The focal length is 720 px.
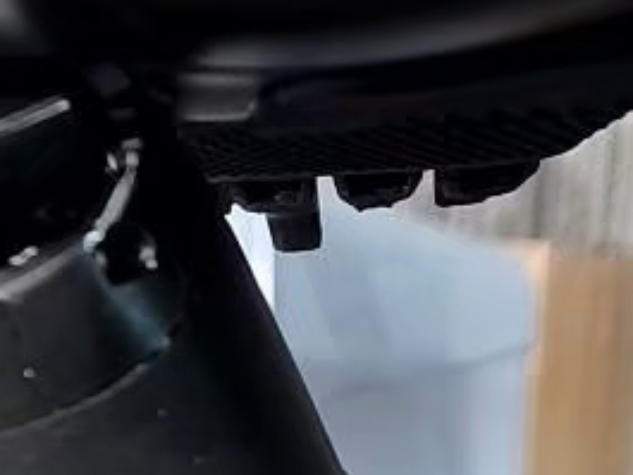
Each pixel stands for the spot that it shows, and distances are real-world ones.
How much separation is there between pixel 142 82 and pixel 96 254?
1.4 cm

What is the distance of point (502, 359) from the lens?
50.5cm

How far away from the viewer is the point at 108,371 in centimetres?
5.8

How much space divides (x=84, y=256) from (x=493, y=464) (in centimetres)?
48.7

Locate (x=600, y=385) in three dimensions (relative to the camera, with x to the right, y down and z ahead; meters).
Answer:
(0.238, 0.125, 0.599)

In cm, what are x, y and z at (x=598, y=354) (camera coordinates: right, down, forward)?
(23.3, 9.8, 59.6)

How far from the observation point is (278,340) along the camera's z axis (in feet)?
0.238

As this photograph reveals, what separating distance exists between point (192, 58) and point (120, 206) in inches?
0.49

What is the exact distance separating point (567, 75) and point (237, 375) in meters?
0.037

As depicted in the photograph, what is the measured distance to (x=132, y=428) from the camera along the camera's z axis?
0.194ft

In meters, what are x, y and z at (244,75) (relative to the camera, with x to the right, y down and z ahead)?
(-0.006, -0.013, 0.060)

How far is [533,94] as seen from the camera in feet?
0.209

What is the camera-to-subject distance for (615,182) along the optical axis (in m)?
0.690

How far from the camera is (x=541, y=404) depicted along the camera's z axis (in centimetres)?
54.0

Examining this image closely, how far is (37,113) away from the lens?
0.057 metres

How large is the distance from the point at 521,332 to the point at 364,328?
18.1 centimetres

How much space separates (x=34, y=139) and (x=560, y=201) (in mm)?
720

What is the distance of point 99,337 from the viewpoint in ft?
0.187
